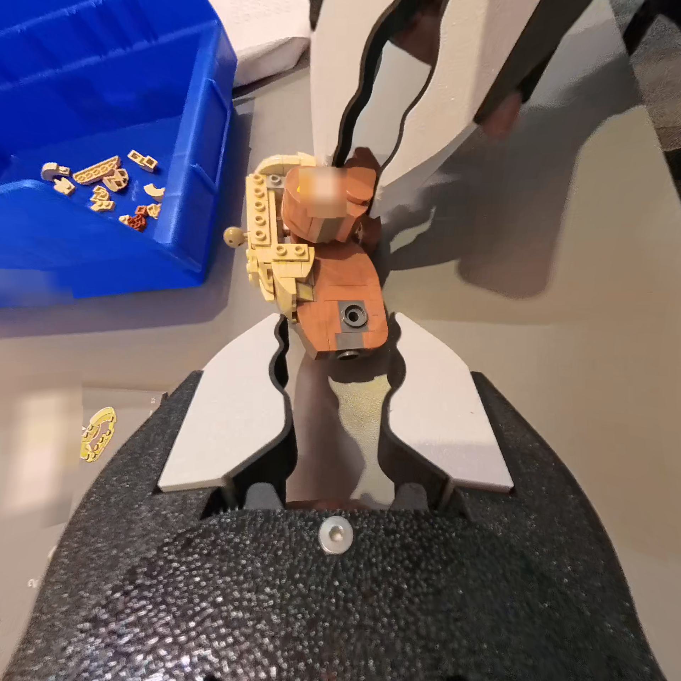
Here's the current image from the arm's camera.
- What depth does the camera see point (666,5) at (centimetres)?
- Point (666,5) sits about 26.4 cm away.
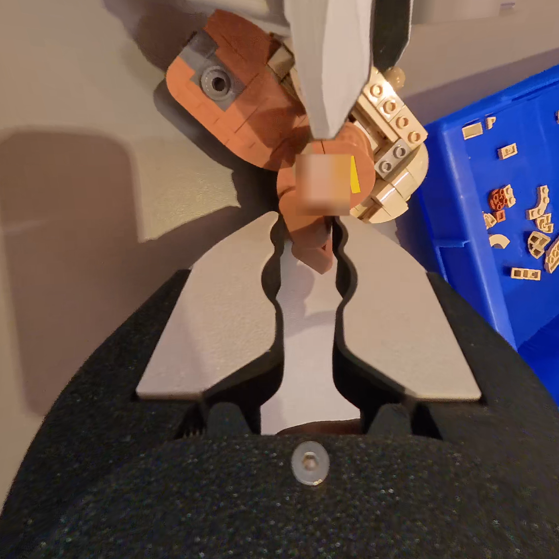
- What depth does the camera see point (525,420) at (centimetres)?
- Point (525,420) sits about 5.9 cm away.
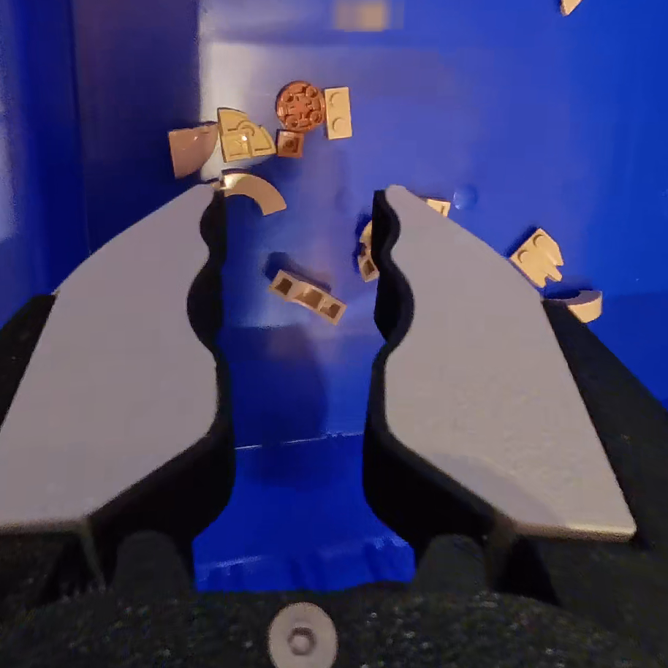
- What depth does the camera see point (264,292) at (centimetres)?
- Point (264,292) sits about 20.3 cm away.
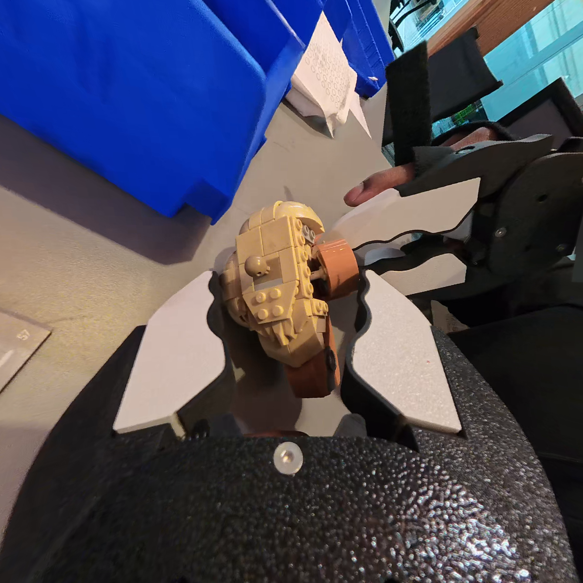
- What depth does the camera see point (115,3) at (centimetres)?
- Point (115,3) sits about 6.1 cm away.
